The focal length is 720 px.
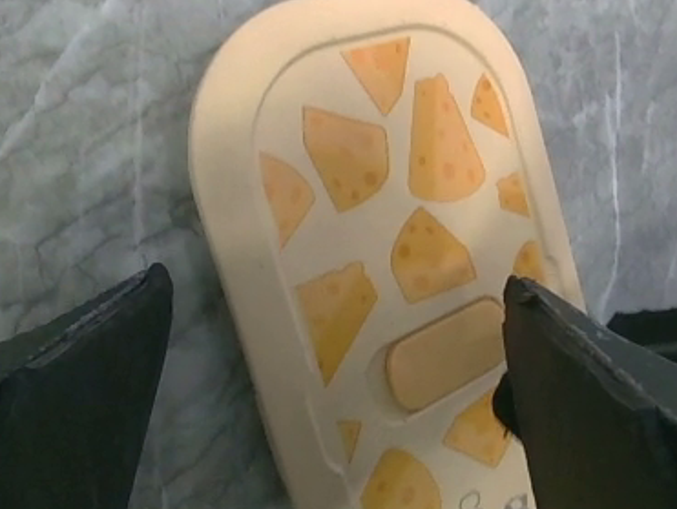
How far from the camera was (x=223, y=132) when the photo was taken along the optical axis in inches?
6.01

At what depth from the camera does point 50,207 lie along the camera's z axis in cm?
14.6

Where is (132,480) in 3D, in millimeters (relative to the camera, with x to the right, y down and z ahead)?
(-37, 41, 133)

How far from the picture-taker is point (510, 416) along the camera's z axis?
0.149 metres

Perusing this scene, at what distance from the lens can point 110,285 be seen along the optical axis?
0.152m

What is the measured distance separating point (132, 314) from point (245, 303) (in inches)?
1.24

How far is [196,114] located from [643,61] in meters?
0.166

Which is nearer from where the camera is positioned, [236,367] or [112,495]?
[112,495]

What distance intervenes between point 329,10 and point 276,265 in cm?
6.1

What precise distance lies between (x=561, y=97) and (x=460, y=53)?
5.0cm

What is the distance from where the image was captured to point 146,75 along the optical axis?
0.155 metres

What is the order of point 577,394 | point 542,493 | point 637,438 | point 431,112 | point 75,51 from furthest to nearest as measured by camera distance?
point 431,112
point 75,51
point 542,493
point 577,394
point 637,438

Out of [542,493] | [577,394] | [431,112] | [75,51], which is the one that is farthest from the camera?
[431,112]

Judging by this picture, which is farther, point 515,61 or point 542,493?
point 515,61

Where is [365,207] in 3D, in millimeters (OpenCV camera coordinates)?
(7, -11, 171)

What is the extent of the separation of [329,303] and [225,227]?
0.100ft

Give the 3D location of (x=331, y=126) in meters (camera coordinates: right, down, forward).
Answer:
(-0.002, -0.030, 0.166)

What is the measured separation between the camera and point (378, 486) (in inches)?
6.83

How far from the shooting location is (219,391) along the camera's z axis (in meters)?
0.164

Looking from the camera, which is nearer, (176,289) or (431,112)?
(176,289)

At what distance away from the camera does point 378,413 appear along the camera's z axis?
0.568 ft

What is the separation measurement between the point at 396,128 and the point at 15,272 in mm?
91

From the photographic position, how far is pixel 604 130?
0.749ft
